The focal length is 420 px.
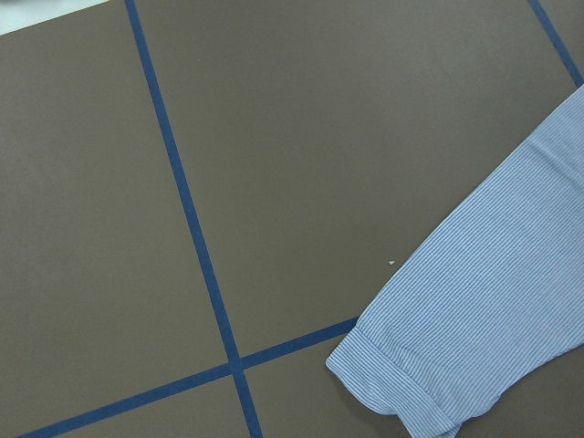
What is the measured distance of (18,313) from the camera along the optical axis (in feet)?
1.241

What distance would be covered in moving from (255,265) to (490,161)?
9.47 inches

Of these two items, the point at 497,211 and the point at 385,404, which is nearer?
the point at 385,404

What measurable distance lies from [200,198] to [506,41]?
13.60 inches

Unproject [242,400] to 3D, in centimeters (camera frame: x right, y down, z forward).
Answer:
(-4.2, 15.0, 35.7)

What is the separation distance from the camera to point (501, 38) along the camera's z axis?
43.0 cm

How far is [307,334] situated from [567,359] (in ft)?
0.722

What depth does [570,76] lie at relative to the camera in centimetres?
41.8

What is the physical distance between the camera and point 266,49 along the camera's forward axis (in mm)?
435

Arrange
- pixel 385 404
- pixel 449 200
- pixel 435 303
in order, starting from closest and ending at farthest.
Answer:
1. pixel 385 404
2. pixel 435 303
3. pixel 449 200

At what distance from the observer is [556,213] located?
384mm

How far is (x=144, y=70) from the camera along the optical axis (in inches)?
17.06

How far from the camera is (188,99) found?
0.424 meters

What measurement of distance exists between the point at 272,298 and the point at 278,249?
0.044m

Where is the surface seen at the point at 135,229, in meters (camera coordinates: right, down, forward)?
(-0.146, 0.007, 0.394)

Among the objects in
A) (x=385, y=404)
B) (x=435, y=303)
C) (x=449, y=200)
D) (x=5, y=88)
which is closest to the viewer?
(x=385, y=404)

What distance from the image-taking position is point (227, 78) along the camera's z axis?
428mm

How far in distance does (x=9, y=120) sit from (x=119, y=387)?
28.5 centimetres

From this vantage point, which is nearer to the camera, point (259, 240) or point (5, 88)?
point (259, 240)

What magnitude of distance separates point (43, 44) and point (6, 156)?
128 mm

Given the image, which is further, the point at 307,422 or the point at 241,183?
the point at 241,183

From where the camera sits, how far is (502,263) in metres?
0.375

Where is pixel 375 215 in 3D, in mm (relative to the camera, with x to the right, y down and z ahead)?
(76, -5, 391)
